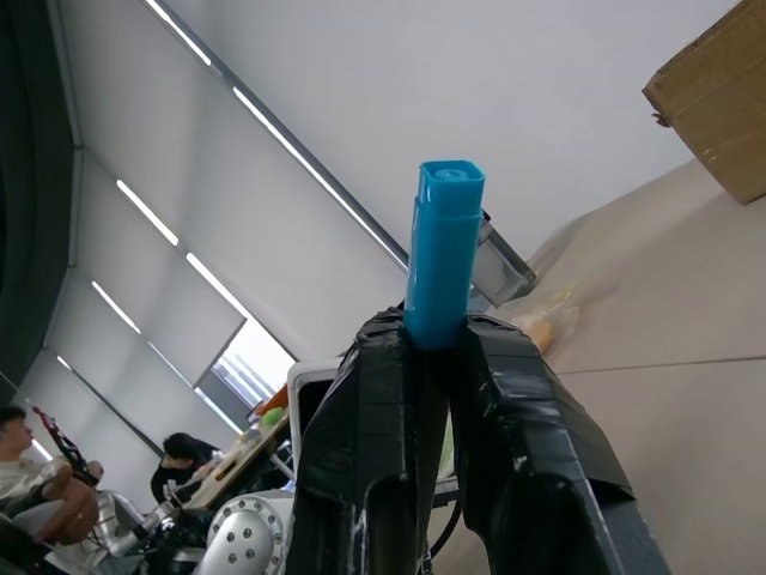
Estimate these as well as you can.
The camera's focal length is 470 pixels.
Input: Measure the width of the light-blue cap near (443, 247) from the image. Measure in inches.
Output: 0.4 inches
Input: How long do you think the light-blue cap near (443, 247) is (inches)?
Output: 1.3 inches
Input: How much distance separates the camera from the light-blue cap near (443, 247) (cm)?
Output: 7.6 centimeters
